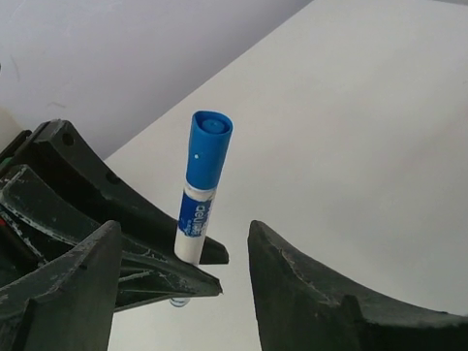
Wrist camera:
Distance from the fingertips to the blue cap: 4.1 cm.
